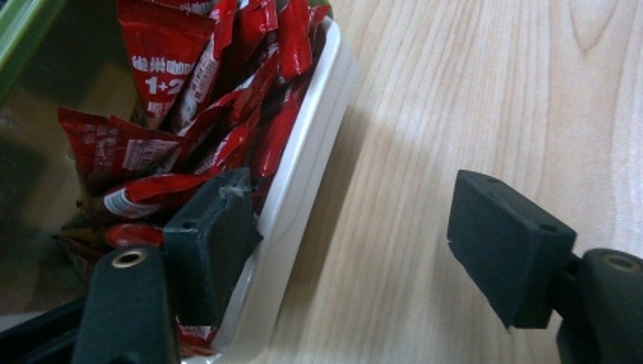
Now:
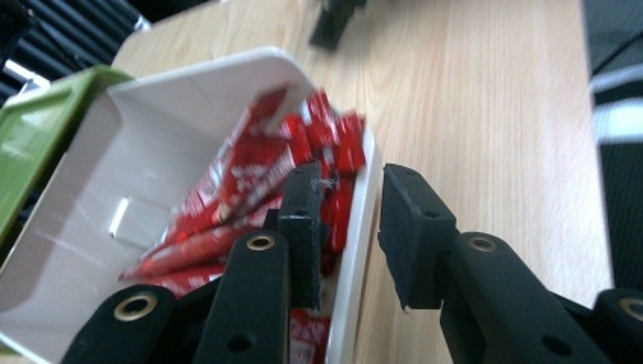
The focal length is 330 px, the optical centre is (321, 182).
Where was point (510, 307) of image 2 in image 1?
on the gripper
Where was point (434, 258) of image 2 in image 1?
on the gripper
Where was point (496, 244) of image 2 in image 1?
on the gripper
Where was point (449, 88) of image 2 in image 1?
out of view
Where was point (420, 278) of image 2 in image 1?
on the gripper
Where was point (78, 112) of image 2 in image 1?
out of view
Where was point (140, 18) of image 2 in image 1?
out of view
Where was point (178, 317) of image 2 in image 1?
on the gripper
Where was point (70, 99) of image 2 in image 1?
out of view
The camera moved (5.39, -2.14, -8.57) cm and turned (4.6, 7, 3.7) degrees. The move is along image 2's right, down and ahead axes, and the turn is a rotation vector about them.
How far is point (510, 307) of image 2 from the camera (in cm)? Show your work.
Match in image 1: it moves with the camera, so can't triangulate
Depth ≈ 5.2 cm
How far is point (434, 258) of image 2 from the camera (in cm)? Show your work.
Match in image 1: it moves with the camera, so can't triangulate
Depth ≈ 7.4 cm
